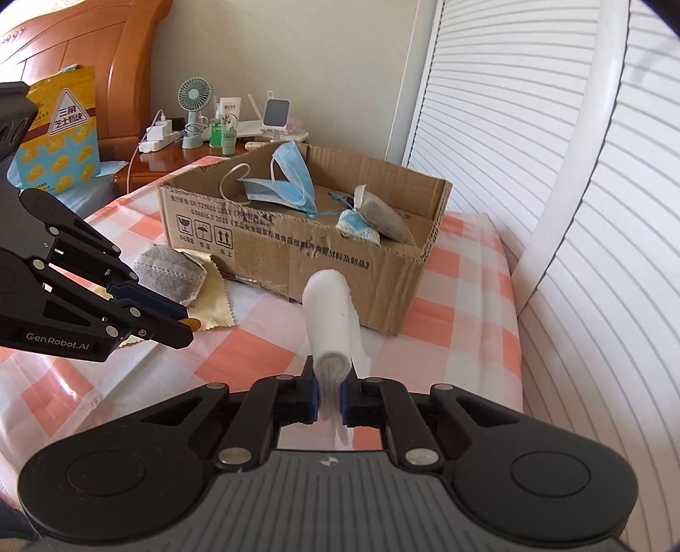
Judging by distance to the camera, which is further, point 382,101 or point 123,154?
point 382,101

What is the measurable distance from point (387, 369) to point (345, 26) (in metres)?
1.032

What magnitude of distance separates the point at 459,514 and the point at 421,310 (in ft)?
0.845

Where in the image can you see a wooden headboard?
(81, 55)

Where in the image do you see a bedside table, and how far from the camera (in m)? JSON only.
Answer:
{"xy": [170, 161], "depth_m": 0.696}

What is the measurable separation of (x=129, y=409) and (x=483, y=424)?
209 mm

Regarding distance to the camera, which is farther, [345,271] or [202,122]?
[202,122]

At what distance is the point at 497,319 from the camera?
0.290m

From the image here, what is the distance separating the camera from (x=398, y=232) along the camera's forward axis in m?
0.337

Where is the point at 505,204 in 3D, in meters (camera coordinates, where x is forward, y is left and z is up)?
(0.459, -0.297, 0.148)

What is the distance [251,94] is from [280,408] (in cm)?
107.3

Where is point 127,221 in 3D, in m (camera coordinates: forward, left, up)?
(0.355, 0.268, 0.094)

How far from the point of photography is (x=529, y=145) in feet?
1.248

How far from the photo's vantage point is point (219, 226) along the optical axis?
0.848 ft

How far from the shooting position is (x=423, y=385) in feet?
0.725

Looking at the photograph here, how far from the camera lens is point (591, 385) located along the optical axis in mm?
224

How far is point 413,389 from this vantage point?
217mm

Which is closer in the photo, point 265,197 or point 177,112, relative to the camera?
point 265,197

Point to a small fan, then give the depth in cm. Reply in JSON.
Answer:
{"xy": [194, 96], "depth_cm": 71.3}

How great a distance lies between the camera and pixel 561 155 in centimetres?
31.2
